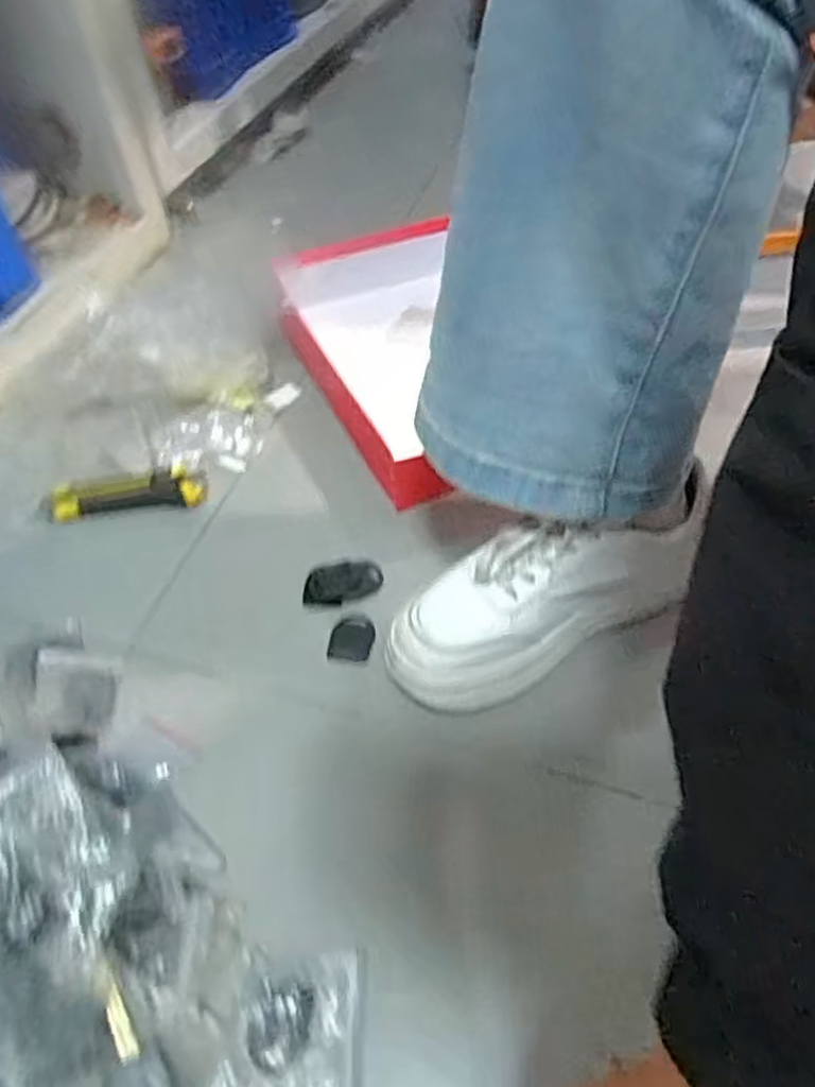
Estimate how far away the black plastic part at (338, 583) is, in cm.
55.8
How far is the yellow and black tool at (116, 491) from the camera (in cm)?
61.7
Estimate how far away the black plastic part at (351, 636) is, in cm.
53.0
